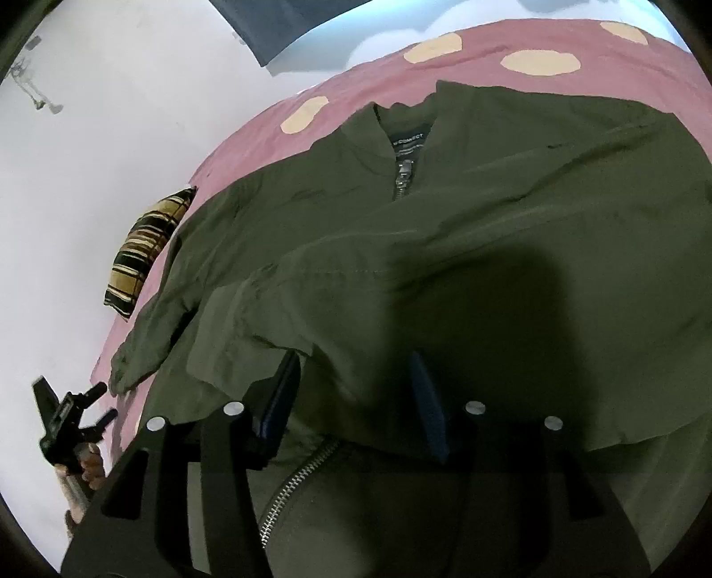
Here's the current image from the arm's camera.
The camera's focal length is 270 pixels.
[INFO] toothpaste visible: no
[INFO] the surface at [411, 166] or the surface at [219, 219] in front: the surface at [411, 166]
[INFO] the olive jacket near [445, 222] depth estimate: 14.0 centimeters
